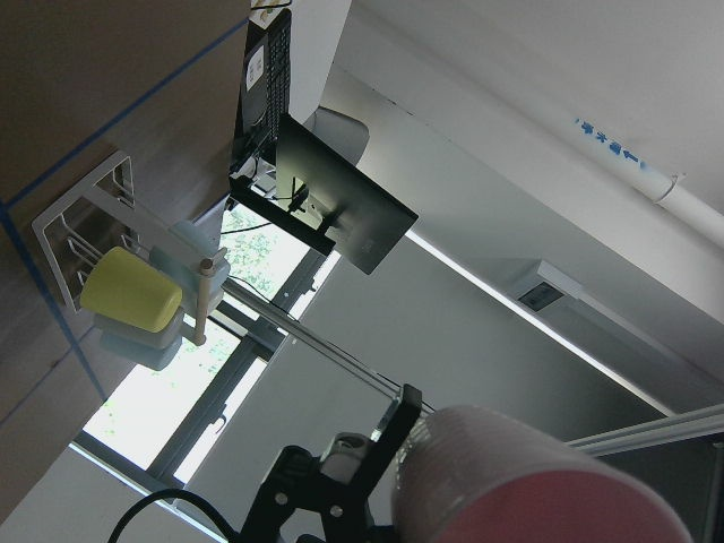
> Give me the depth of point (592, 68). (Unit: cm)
247.7
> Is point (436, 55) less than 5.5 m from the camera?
yes
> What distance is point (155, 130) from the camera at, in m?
0.655
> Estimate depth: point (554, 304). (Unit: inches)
104.6
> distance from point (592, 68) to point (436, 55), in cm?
74.8
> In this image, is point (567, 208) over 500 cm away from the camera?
no
